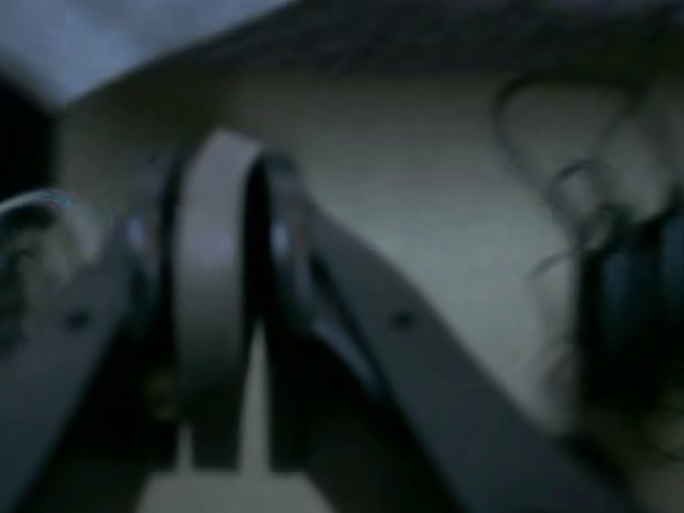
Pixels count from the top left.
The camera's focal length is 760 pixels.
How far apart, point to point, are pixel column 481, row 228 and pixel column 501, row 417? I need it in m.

Roughly 0.651 meters.

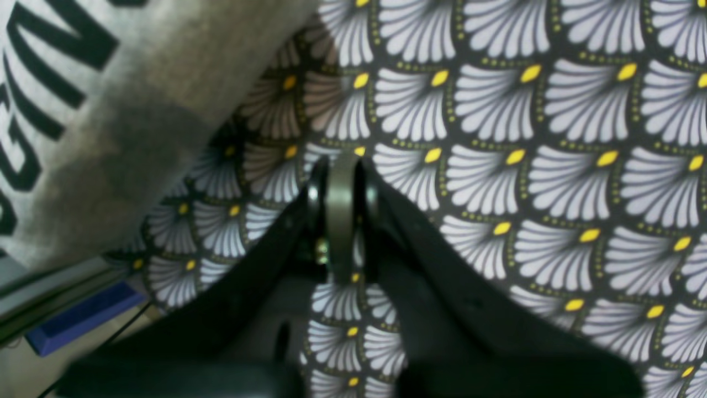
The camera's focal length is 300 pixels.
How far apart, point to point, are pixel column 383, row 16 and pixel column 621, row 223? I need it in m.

Roughly 0.109 meters.

